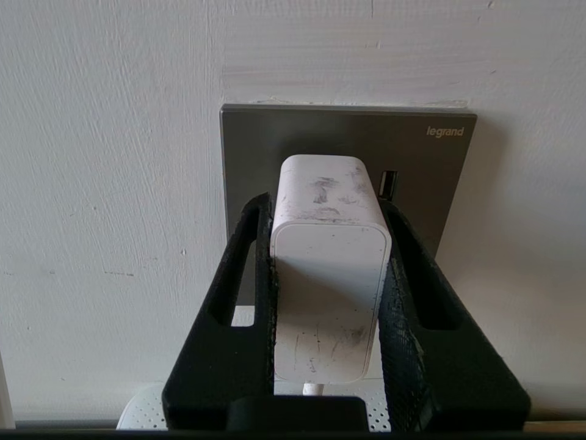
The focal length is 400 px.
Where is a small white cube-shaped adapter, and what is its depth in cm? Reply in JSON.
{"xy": [331, 242], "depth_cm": 9.8}
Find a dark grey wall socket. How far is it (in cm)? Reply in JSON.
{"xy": [409, 142], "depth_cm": 14.1}
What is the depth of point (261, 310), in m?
0.085
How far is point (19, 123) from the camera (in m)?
0.144
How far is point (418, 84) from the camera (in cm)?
14.0
